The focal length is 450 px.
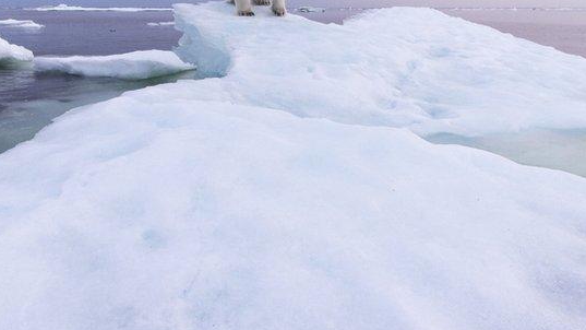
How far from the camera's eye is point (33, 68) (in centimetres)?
1297

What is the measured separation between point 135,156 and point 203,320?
1.51m

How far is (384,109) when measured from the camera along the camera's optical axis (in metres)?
6.38

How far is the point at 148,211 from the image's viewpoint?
255 cm

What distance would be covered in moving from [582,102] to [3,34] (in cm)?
3238

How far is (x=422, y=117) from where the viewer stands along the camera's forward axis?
20.0 ft

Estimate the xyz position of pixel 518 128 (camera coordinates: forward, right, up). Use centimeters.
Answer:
(606, 290, 50)

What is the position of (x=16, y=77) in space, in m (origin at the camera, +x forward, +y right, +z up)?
(11.40, -7.29, 2.33)

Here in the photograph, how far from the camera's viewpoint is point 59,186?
110 inches

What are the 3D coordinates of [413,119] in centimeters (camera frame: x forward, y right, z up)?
(598, 154, 61)

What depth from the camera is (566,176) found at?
362 cm

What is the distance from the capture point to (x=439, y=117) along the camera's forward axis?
6.30 metres

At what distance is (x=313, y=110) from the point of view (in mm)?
5929

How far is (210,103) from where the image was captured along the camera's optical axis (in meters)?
4.43
